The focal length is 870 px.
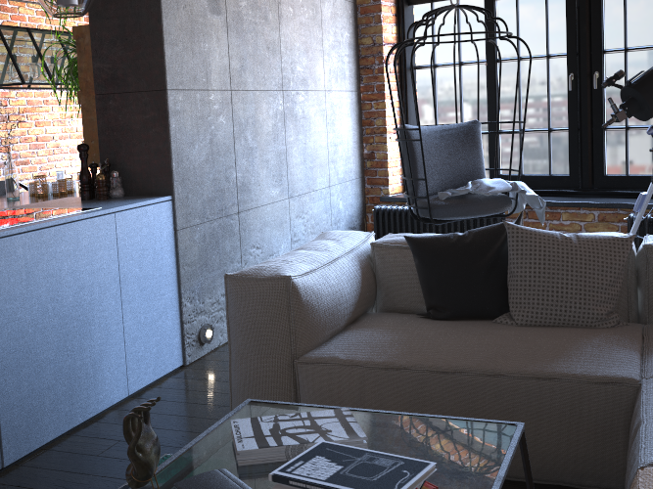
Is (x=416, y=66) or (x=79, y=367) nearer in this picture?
(x=79, y=367)

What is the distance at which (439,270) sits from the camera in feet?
10.9

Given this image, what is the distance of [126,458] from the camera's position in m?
3.13

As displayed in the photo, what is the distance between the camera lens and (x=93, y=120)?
4.37 metres

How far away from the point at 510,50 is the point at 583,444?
42004 mm

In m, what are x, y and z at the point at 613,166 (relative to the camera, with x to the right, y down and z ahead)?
(13.69, -3.74, 42.08)

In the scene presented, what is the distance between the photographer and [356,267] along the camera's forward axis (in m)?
3.50

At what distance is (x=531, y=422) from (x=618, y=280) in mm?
746

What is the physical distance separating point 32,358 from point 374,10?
169 inches

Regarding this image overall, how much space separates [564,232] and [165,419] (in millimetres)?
3394

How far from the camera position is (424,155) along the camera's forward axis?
482 cm

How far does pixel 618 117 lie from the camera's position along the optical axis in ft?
15.0

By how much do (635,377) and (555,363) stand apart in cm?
24

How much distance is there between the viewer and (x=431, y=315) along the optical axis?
335 centimetres

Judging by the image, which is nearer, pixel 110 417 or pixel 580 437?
pixel 580 437

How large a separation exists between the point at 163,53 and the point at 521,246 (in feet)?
6.25

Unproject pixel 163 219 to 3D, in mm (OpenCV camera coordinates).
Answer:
(-764, -117, 4024)

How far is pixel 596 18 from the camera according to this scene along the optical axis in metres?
5.82

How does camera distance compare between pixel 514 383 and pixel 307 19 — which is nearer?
pixel 514 383

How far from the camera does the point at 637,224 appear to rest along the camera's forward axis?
4.84 m

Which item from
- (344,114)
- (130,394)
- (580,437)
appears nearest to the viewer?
(580,437)

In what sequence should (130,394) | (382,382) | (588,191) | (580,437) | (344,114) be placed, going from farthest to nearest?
(344,114)
(588,191)
(130,394)
(382,382)
(580,437)

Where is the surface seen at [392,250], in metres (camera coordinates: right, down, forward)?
(0.27, 0.03, 3.60)
